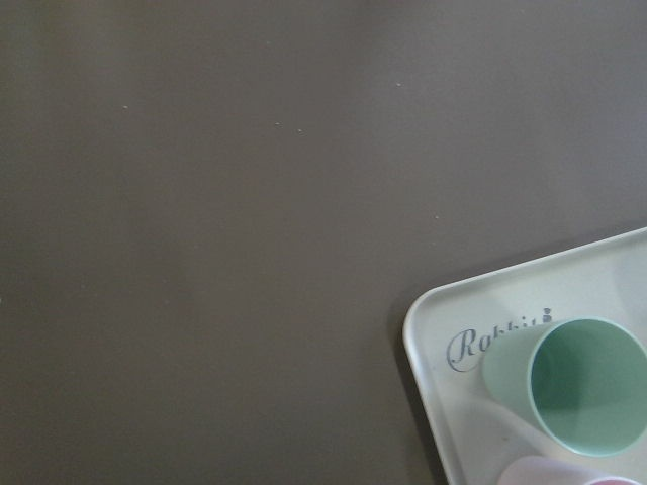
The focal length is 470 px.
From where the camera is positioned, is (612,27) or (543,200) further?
(612,27)

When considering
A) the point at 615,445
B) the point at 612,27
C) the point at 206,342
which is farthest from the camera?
the point at 612,27

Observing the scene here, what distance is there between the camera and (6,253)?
0.318m

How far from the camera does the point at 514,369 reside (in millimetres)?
276

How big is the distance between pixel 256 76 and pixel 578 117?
0.260 metres

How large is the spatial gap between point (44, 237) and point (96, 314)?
6.4cm

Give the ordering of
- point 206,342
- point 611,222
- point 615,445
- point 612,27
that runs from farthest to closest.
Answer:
point 612,27
point 611,222
point 206,342
point 615,445

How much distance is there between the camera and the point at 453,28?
0.380 metres

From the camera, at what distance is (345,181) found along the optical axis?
0.351m

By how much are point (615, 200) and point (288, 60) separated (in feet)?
0.916

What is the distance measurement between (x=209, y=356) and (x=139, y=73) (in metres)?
0.213

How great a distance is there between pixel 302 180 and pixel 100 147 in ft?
0.479

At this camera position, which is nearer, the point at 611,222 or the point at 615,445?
the point at 615,445

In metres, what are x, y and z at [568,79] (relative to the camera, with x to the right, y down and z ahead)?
(0.200, -0.136, 0.384)

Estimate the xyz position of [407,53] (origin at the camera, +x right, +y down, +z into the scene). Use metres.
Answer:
(0.066, -0.152, 0.372)

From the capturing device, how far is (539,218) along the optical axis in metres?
0.362

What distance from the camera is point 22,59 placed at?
13.36 inches

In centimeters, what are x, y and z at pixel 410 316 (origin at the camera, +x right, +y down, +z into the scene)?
(6.1, 5.0, 32.8)

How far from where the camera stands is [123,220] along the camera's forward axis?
330mm

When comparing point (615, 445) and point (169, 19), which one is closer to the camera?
point (615, 445)

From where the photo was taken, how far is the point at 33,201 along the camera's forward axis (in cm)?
32.5

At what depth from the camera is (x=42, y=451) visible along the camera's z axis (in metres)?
0.302

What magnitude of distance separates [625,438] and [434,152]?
0.728 ft
